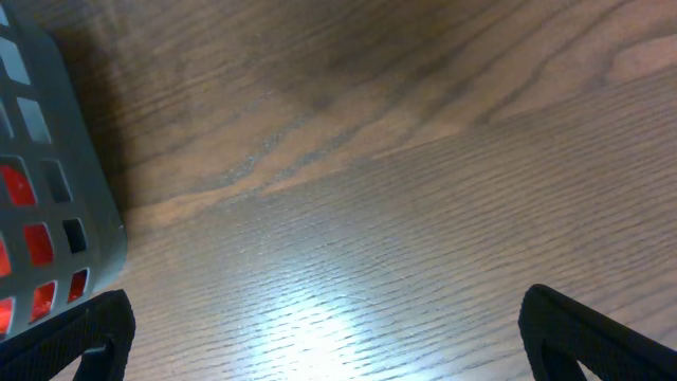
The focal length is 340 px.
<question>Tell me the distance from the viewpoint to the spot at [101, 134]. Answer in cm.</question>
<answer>24.2</answer>
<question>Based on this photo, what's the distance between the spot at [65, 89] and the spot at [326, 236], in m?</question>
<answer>0.200</answer>
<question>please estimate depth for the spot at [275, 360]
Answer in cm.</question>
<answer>23.4</answer>
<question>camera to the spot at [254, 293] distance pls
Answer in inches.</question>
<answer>9.2</answer>
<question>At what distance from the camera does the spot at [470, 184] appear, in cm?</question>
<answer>21.3</answer>
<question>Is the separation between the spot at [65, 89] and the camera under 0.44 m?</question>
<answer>Yes.</answer>
